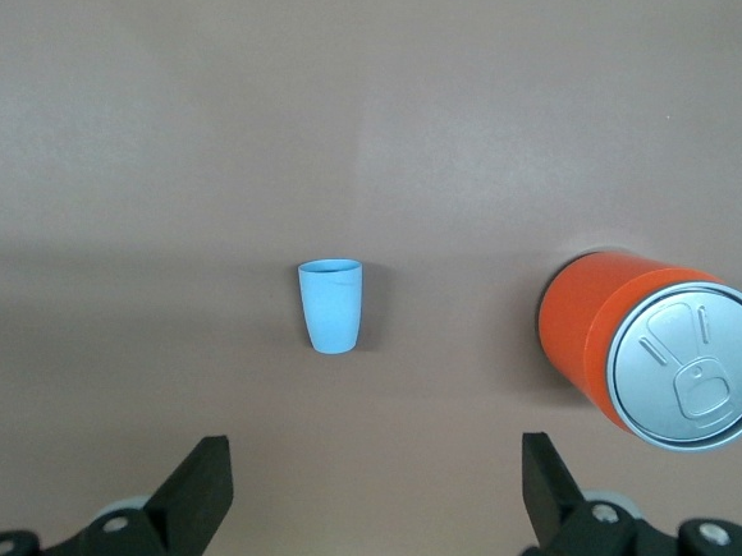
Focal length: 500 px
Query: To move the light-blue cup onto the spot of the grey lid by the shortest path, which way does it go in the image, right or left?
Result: right
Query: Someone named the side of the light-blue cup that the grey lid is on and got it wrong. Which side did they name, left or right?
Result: left
